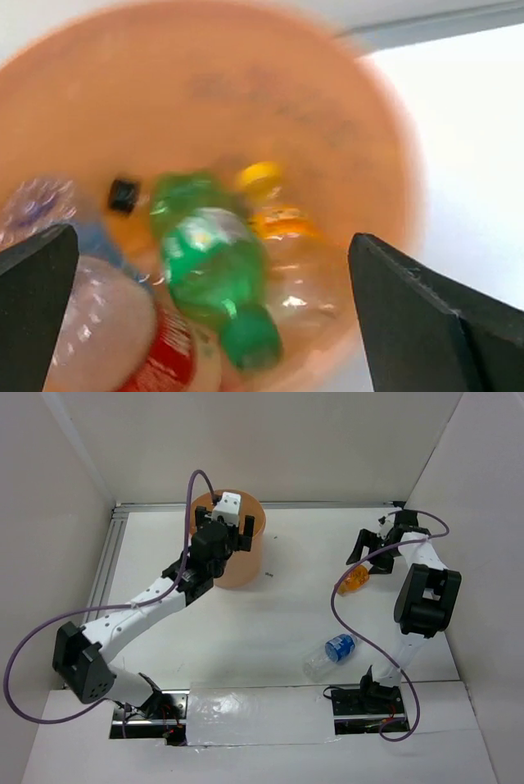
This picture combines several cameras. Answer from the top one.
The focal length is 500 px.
am i left of the red-labelled bottle at (x=161, y=365)
True or false? False
Tool tip moves 6 in along its heading. Still short of the green bottle at (x=212, y=272) afterwards? True or false? False
